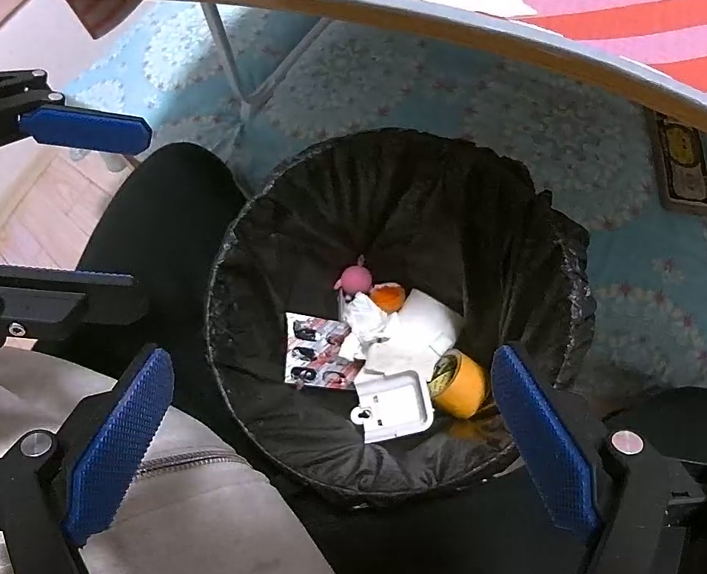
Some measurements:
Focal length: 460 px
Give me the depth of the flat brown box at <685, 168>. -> I'd say 39 cm.
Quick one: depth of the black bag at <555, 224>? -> Estimated at 25 cm.
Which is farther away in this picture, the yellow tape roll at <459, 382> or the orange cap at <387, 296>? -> The orange cap is the more distant one.
